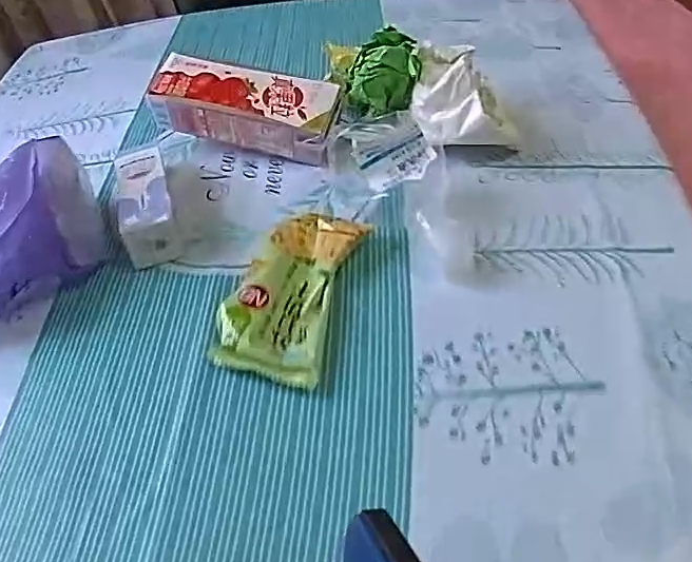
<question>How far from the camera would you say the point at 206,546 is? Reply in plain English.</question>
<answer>The distance from the camera to the point at 206,546 comes out to 27.8 cm.</answer>
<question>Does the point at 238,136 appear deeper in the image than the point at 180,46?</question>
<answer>No</answer>
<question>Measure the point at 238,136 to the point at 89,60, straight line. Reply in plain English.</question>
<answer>Measured point to point, the point at 238,136 and the point at 89,60 are 31.2 cm apart.</answer>
